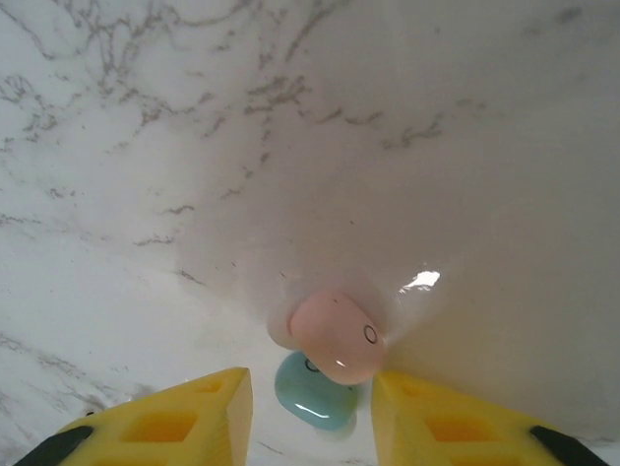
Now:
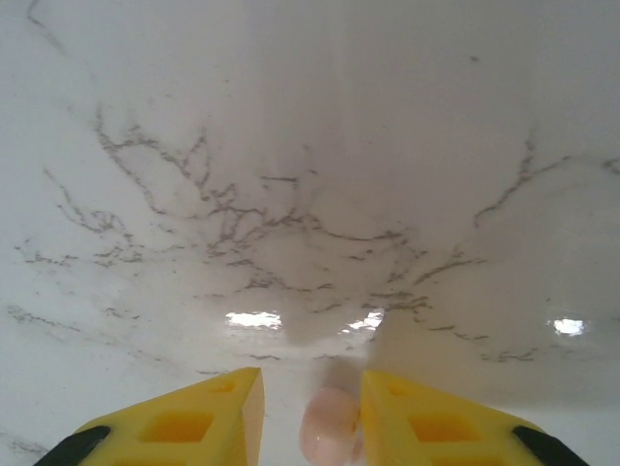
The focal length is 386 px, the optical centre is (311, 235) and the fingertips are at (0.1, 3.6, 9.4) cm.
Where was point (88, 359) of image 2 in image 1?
[55, 253]
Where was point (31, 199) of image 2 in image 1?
out of view
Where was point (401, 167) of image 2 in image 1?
out of view
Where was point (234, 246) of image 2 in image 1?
[118, 76]
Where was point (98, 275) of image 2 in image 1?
[33, 153]
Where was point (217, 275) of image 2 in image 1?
[116, 118]
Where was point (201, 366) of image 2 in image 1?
[139, 236]
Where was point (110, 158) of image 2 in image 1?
out of view
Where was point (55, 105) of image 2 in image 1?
out of view
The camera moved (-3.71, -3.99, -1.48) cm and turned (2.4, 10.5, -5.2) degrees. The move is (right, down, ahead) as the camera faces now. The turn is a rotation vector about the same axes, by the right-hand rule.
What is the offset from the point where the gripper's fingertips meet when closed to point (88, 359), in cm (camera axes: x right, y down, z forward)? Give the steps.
In image 1: (55, 253)
Lens distortion: small
Corrected for the turn = (55, 253) rotated by (-2.4, -10.5, 5.2) degrees = (-64, 243)
Parallax in x = -64 - 88 = -152 px
Pixels from centre = -64 - 311 = -375 px
Depth = (focal length * move right - pixels from centre * move ahead) / parallax = (386 * (-3.71) - (-375) * (-1.48)) / (-152) = (-1432.06 - 555) / (-152) = -1987.06 / (-152) = 13.1 cm
Right of the camera = (x - centre x) * depth / focal length = (88 - 311) * 13.1 / 386 = -7.6 cm
Down from the camera = (y - centre y) * depth / focal length = (359 - 235) * 13.1 / 386 = 4.2 cm
Offset = (right, down, depth) - fingertips = (-7.6, 4.2, 13.1) - (0.1, 3.6, 9.4) = (-7.7, 0.6, 3.7) cm
Would closing now pinch that exact spot? no
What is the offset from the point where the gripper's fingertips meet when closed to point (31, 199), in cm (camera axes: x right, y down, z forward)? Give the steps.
In image 1: out of view, so can't triangulate
Depth: about 10.8 cm
Right of the camera = (x - centre x) * depth / focal length = (31 - 311) * 10.8 / 386 = -7.8 cm
Down from the camera = (y - centre y) * depth / focal length = (199 - 235) * 10.8 / 386 = -1.0 cm
Offset = (right, down, depth) - fingertips = (-7.8, -1.0, 10.8) - (0.1, 3.6, 9.4) = (-7.9, -4.6, 1.4) cm
Would closing now pinch that exact spot? no
